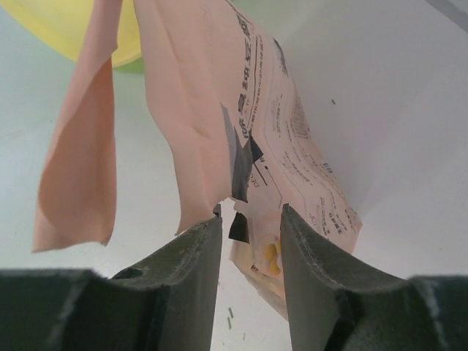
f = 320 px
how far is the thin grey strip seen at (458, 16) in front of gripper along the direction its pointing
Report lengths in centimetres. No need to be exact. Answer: 31 cm.
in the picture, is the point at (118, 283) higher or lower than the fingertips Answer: Lower.
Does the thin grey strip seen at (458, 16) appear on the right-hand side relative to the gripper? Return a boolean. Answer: True
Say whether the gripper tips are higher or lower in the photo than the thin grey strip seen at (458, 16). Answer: Lower.
